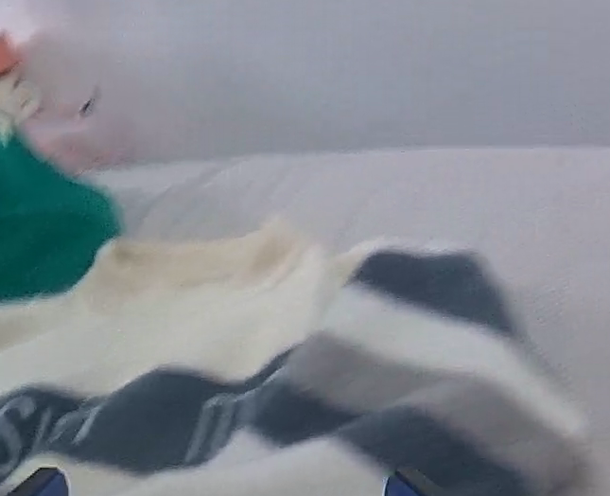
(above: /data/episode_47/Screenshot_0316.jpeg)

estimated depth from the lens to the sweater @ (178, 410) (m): 0.407
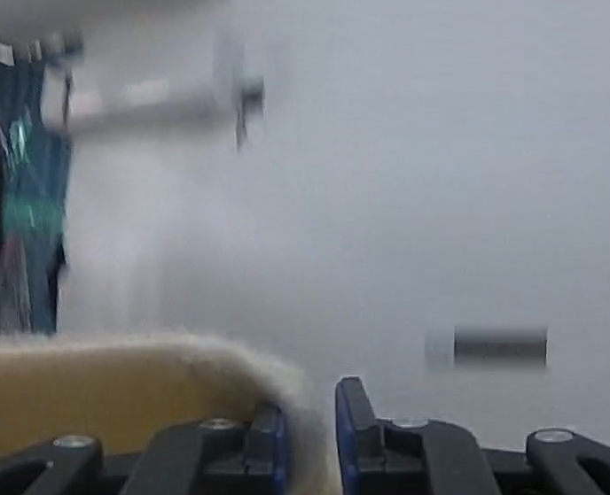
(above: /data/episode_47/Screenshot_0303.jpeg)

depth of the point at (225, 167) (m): 2.052
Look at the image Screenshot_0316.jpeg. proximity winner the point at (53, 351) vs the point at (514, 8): point at (53, 351)
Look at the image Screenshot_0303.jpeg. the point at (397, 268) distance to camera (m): 1.770
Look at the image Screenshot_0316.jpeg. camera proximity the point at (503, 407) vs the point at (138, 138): point at (503, 407)
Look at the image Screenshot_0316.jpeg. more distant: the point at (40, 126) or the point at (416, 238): point at (40, 126)
